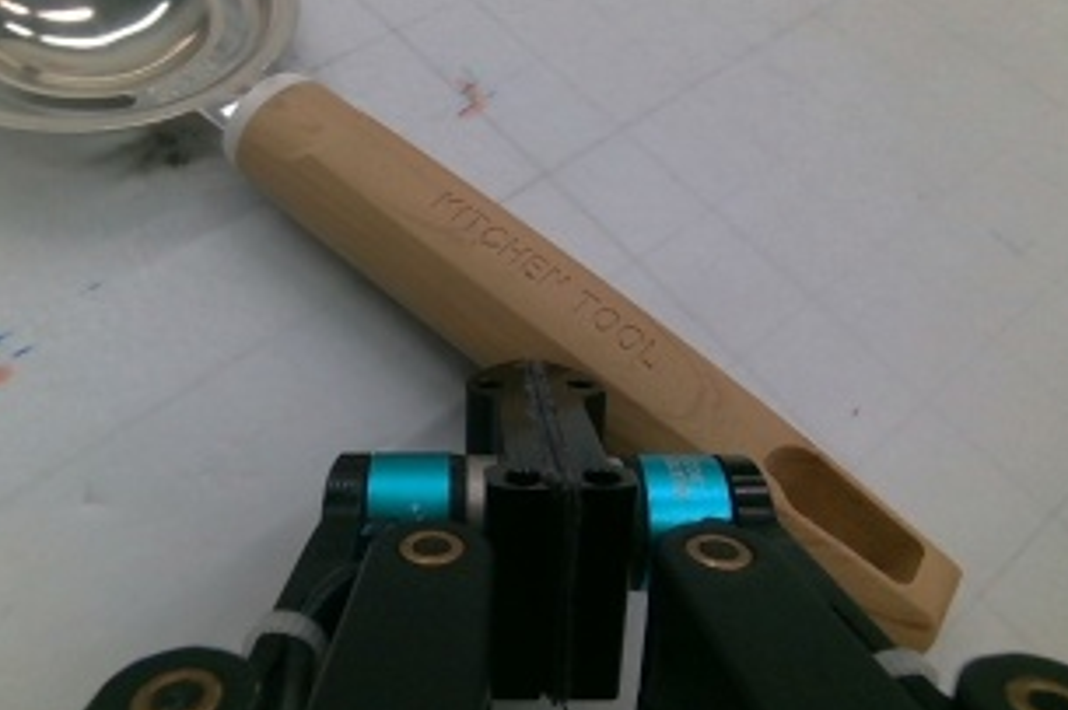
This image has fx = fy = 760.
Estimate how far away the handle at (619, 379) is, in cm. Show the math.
Physical size ~ 12.3 cm
Opposite edges: (241, 107), (946, 614)
Size in the image = sqrt((946 - 241)**2 + (614 - 107)**2) = 868 px
Depth = focal length * physical size / size in the image = 760 * 12.3 / 868 = 10.8 cm
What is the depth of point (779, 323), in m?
0.127
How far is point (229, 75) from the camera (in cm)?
14.6
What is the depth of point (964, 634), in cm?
10.2
